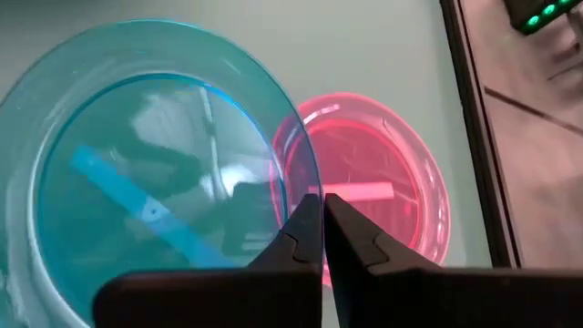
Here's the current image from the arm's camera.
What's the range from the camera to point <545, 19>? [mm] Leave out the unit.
2501
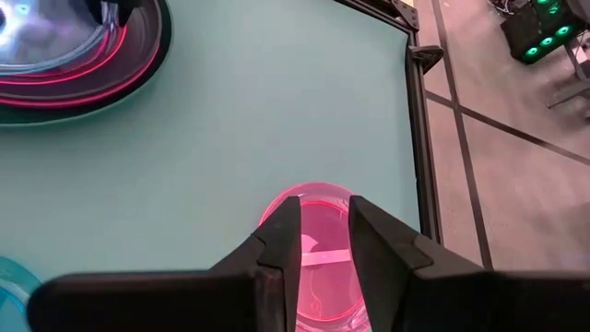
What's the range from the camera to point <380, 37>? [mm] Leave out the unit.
521
